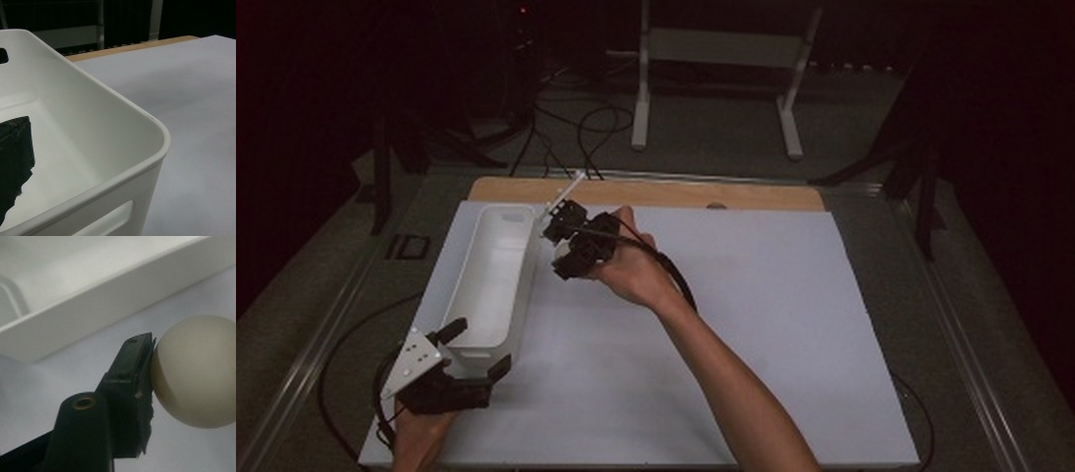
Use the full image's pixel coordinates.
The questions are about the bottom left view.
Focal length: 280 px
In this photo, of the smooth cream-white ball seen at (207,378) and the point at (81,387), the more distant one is the point at (81,387).
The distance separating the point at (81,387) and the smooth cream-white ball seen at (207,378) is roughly 20.2 cm.
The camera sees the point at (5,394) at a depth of 27.9 cm.
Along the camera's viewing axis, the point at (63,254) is 29.6 cm out.
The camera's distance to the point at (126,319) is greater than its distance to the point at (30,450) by 21.3 cm.
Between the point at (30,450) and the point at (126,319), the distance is 22.3 cm.
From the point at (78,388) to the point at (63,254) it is 13.7 cm.
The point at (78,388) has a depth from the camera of 27.4 cm.
